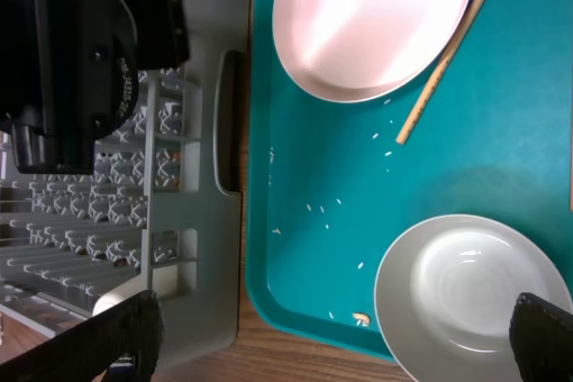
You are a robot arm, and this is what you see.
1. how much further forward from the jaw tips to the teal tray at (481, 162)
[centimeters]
17.7 cm.
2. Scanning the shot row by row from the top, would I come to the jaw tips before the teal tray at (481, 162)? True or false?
False.
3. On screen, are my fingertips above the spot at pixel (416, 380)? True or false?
True.
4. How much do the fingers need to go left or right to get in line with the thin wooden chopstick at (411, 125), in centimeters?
Right 6.0 cm.
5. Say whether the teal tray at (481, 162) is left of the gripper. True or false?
False.
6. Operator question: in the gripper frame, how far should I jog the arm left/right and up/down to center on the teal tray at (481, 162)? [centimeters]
Right 10.6 cm and down 2.9 cm.
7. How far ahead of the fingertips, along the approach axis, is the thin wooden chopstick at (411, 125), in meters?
0.211 m.
